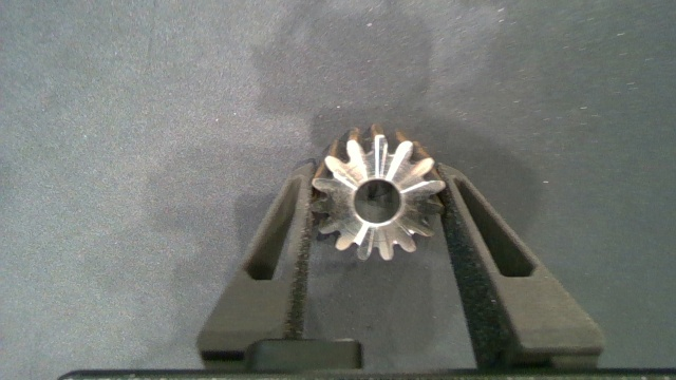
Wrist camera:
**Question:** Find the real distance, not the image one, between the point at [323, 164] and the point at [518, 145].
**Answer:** 7.2 cm

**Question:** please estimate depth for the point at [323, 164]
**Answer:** 11.1 cm

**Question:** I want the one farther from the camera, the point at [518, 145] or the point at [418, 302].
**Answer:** The point at [418, 302]

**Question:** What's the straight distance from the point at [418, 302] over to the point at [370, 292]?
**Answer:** 2.2 cm

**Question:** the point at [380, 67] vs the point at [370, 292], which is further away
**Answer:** The point at [370, 292]

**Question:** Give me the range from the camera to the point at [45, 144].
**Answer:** 13.3 cm

